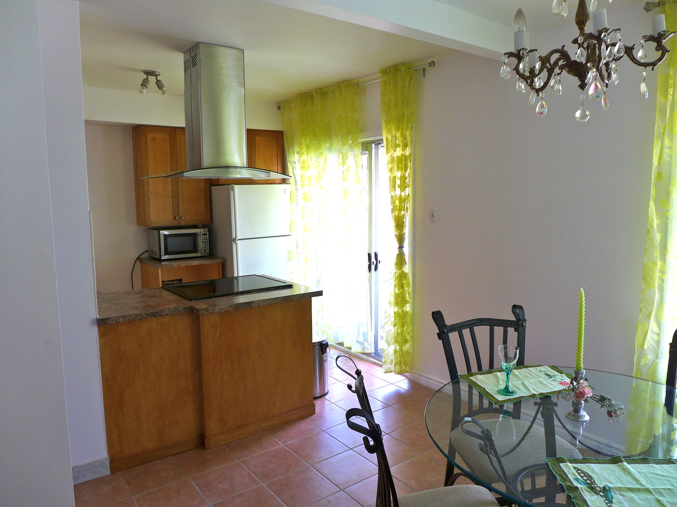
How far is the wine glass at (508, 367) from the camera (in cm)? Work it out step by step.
Endpoints: (508, 345), (507, 395)
Real size ~ 21.0 cm
Size in pixels = sqrt((508 - 507)**2 + (395 - 345)**2) = 50 px
Focal length ~ 470 px
Distance from the camera = focal length * real size / size in pixels = 470 * 21.0 / 50 = 197.4 cm
